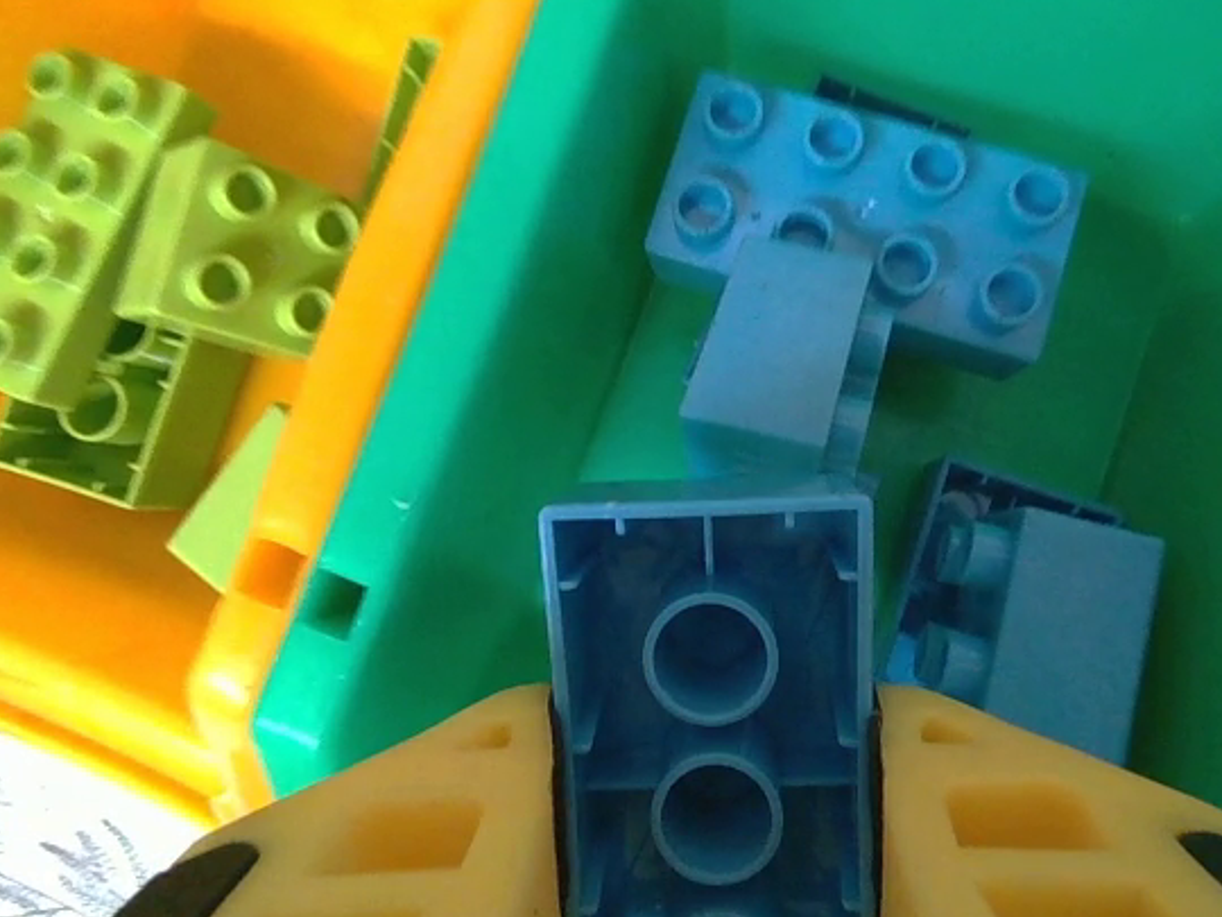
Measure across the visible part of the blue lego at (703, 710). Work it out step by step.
Physical size ≈ 2.9 cm
Edges: (557, 712), (871, 709)
Size in pixels = sqrt((871 - 557)^2 + (712 - 709)^2) = 314 px
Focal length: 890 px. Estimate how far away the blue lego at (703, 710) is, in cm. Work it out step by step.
Distance from the camera = focal length * physical size / size in pixels = 890 * 2.9 / 314 = 8.2 cm
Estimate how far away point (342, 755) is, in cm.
10.6
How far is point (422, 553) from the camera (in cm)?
10.9
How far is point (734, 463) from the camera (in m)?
0.130
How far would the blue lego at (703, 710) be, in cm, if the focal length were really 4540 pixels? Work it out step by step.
Distance from the camera = focal length * physical size / size in pixels = 4540 * 2.9 / 314 = 41.9 cm
